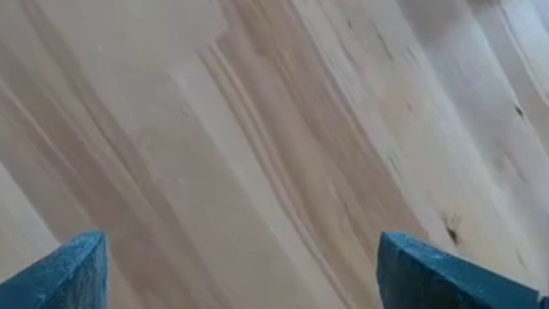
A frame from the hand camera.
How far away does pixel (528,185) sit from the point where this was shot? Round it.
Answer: 14 in.
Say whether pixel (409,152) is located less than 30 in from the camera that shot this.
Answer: Yes.
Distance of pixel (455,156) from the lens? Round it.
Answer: 13 in.
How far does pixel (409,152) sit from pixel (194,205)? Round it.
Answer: 5 in.
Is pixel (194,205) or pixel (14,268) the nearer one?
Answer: Pixel (14,268).
